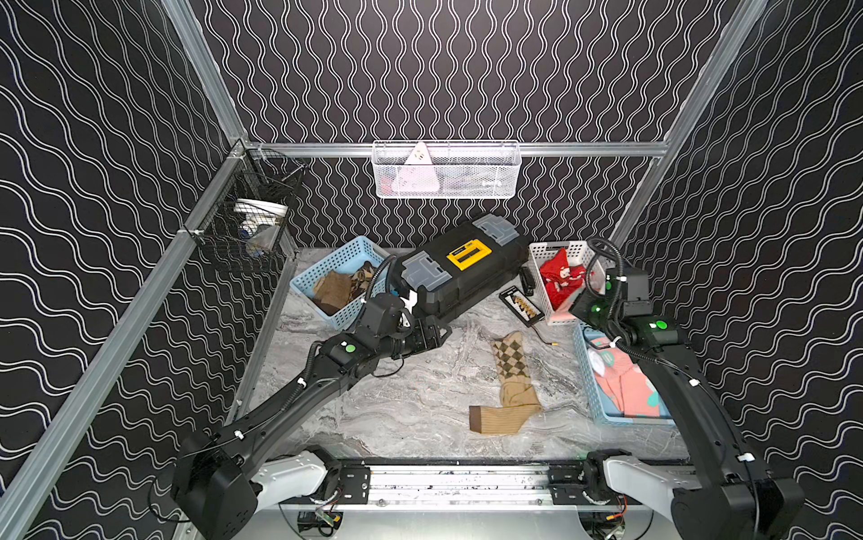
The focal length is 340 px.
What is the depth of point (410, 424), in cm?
84.9
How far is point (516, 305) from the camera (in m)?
1.059
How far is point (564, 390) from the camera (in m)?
0.903
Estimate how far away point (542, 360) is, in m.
0.959
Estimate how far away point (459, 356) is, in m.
0.967
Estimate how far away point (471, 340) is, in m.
1.001
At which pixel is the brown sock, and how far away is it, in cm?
(331, 294), 99.9 cm
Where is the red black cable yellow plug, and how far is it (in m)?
(550, 344), 0.985 m
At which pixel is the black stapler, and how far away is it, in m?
(527, 280), 1.110 m
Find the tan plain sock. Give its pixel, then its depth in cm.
(520, 401), 87.6 cm
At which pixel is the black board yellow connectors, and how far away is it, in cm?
(520, 304), 105.9 cm
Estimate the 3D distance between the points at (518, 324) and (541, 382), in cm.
19.2
